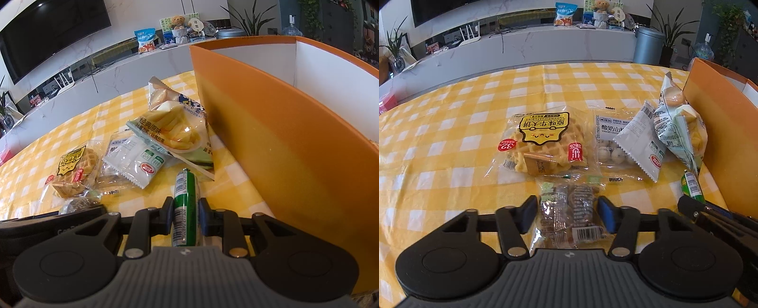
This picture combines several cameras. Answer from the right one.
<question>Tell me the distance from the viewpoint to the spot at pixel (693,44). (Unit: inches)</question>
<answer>55 in.</answer>
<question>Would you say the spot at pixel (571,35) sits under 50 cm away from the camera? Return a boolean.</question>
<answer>False</answer>
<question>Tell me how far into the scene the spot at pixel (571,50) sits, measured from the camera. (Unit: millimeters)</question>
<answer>1267 mm.</answer>
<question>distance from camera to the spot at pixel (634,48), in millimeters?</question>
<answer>1281 mm.</answer>
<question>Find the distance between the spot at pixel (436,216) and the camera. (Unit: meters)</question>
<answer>0.14 m.</answer>
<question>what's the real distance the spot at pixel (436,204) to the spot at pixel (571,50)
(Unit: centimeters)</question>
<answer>146 cm.</answer>
